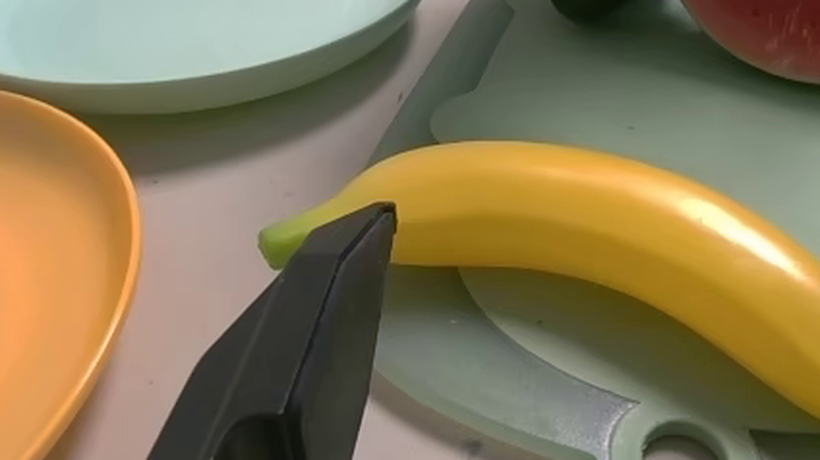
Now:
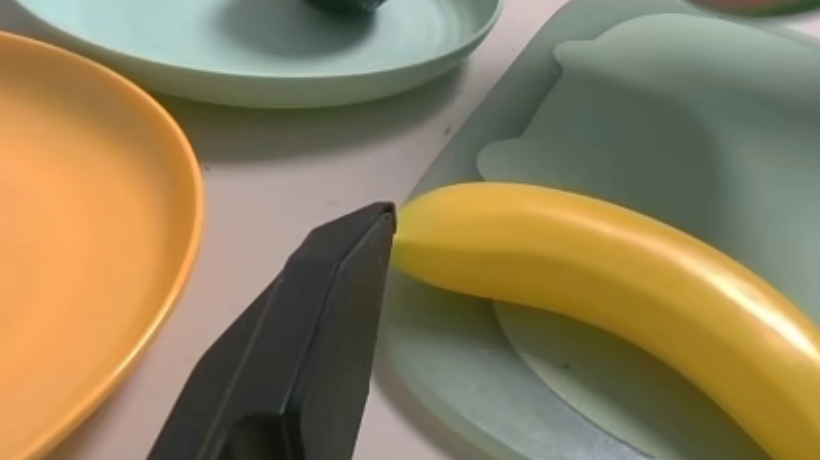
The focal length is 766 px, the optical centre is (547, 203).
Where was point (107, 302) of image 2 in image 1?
[60, 339]
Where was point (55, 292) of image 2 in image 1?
[9, 338]
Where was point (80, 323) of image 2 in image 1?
[36, 365]
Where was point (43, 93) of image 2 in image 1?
out of view
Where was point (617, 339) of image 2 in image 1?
[591, 285]
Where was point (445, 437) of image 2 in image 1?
[423, 417]
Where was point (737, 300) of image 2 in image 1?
[702, 226]
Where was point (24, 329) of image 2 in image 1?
out of view
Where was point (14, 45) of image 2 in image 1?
out of view
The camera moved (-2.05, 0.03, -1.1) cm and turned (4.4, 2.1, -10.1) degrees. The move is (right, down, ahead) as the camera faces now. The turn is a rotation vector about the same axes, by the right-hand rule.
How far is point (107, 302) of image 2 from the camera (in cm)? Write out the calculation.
Same point in image 1: (60, 339)
Lens distortion: small
Corrected for the turn = (60, 339) rotated by (-4.4, -2.1, 10.1) degrees = (-9, 310)
Shift in x = -9 − 107 = -116 px
Pixels from centre = -9 − 547 = -556 px
Depth = (focal length × move right − pixels from centre × move ahead) / shift = (766 × (-2.05) − (-556) × (-1.1)) / (-116) = (-1570.3 − 611.6) / (-116) = -2181.9 / (-116) = 18.8 cm
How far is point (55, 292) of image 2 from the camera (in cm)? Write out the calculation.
Same point in image 1: (9, 338)
Lens distortion: small
Corrected for the turn = (9, 338) rotated by (-4.4, -2.1, 10.1) degrees = (-62, 300)
Shift in x = -62 − 55 = -117 px
Pixels from centre = -62 − 547 = -609 px
Depth = (focal length × move right − pixels from centre × move ahead) / shift = (766 × (-2.05) − (-609) × (-1.1)) / (-117) = (-1570.3 − 669.9) / (-117) = -2240.2 / (-117) = 19.1 cm
